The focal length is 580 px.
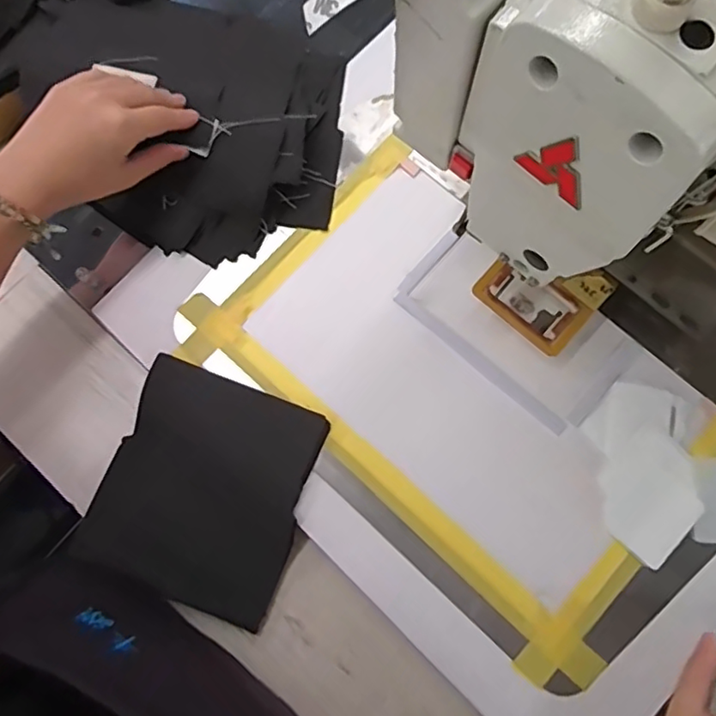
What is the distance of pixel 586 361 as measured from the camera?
1.468 ft

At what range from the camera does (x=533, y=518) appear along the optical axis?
0.43 meters

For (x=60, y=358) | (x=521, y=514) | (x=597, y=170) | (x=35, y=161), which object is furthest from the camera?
(x=60, y=358)

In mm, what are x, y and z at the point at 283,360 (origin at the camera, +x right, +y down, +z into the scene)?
(-59, 2, 463)

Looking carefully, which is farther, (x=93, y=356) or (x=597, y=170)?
(x=93, y=356)

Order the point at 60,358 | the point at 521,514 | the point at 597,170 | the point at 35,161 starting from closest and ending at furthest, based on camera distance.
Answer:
the point at 597,170
the point at 35,161
the point at 521,514
the point at 60,358

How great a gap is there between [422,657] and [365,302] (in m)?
0.27

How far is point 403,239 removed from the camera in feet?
1.55

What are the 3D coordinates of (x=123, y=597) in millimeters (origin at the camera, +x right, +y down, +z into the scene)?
(-151, 155, 376)

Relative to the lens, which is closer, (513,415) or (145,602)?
(145,602)

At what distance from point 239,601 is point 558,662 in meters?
0.23

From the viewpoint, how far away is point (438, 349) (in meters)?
0.46

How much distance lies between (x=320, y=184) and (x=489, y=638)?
0.37 metres

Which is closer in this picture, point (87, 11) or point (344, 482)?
point (344, 482)

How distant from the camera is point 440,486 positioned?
0.44m

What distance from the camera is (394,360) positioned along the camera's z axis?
461 millimetres

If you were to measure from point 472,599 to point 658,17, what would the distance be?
35.8 centimetres

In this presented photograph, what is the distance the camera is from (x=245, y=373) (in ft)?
1.49

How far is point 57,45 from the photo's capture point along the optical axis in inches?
19.82

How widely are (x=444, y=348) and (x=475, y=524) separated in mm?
134

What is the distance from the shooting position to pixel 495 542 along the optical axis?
42.9cm

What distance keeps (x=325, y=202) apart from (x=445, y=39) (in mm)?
229

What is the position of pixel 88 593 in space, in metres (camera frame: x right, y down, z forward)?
(-0.162, 0.142, 0.351)
